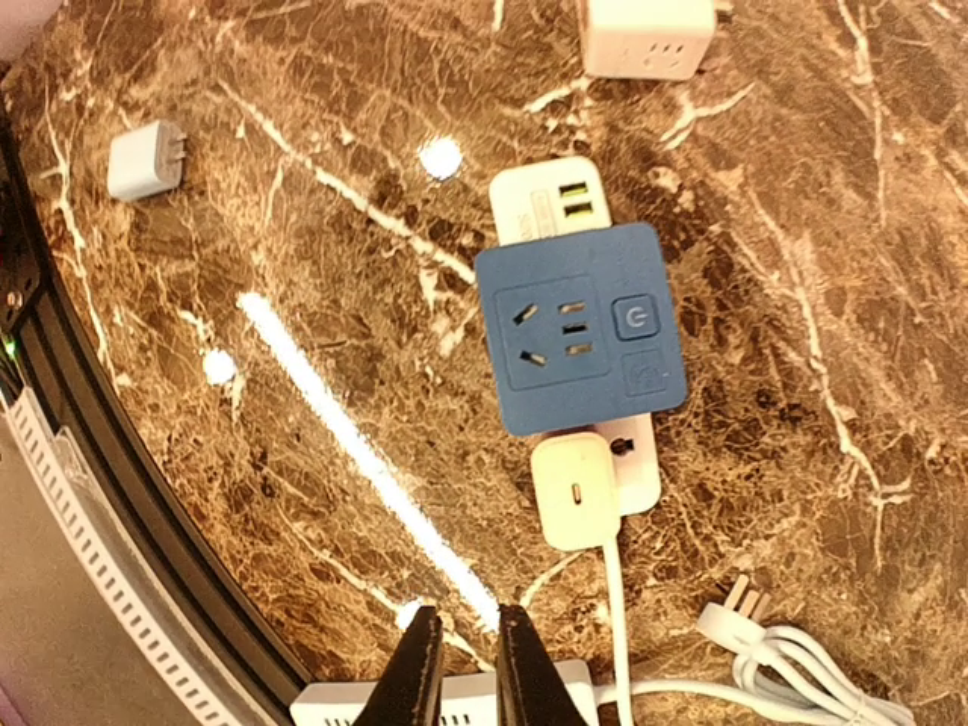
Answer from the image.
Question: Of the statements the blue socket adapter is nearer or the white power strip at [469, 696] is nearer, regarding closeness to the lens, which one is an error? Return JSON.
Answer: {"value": "the blue socket adapter is nearer"}

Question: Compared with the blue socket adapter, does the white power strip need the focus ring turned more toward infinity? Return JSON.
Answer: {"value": "no"}

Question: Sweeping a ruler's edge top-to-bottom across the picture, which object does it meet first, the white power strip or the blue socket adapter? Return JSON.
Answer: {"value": "the blue socket adapter"}

